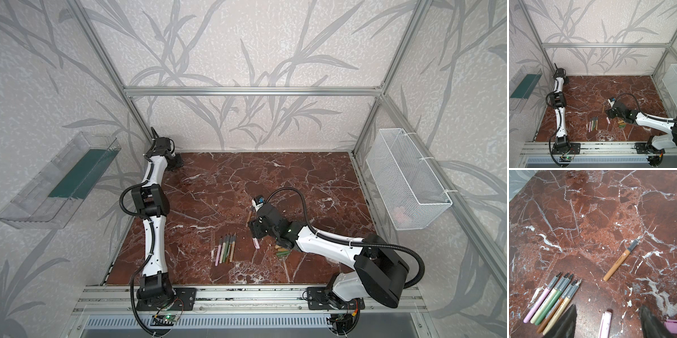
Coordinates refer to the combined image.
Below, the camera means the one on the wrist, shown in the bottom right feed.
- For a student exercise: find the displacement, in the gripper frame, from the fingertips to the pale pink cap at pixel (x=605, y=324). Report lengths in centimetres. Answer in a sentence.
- The gripper-frame move from the fingertips to the pale pink cap at pixel (x=605, y=324) is 0.1 cm to the left, 9.5 cm down and 3.8 cm forward.
